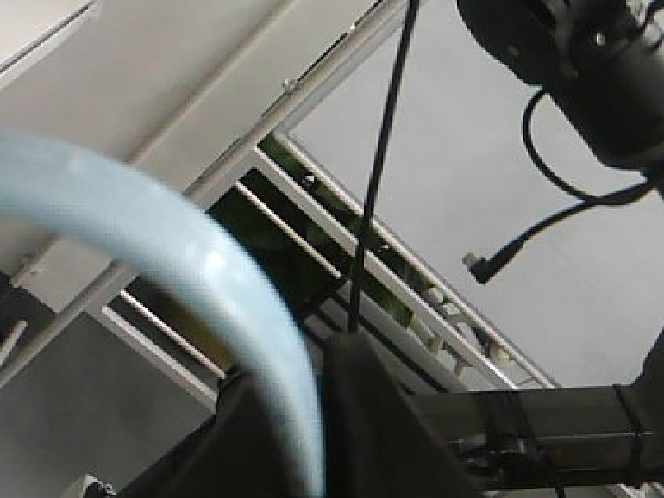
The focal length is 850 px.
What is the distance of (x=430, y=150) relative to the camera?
1.207m

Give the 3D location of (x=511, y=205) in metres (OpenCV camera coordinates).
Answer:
(0.257, -0.062, 1.230)

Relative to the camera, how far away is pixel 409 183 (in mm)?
1228

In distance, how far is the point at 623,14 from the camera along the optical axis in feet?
1.249

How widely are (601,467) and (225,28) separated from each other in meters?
1.089

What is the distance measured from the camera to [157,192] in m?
0.089

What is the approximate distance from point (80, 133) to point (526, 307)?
81.8 centimetres

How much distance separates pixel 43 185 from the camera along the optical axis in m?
0.084

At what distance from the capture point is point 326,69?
1.154 metres

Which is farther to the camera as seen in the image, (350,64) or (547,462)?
(350,64)

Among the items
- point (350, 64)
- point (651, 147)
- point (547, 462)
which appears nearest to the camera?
point (651, 147)

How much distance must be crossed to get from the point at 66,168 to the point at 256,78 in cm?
140.4

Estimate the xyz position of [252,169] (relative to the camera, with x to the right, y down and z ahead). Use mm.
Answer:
(-121, -119, 1280)

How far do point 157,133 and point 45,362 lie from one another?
1.829ft

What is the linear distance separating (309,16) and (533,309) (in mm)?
602

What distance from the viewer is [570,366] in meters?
1.319

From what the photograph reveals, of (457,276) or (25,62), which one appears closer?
(25,62)

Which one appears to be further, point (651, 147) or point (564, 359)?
point (564, 359)

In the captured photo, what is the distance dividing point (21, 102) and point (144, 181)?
1459 millimetres

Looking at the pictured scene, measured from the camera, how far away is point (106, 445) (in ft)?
5.627

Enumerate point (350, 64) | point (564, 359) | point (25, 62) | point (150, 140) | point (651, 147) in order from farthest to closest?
point (150, 140) → point (564, 359) → point (350, 64) → point (25, 62) → point (651, 147)

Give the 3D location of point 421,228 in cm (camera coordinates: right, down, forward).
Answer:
(13.0, -3.0, 125.3)

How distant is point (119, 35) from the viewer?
139.7cm
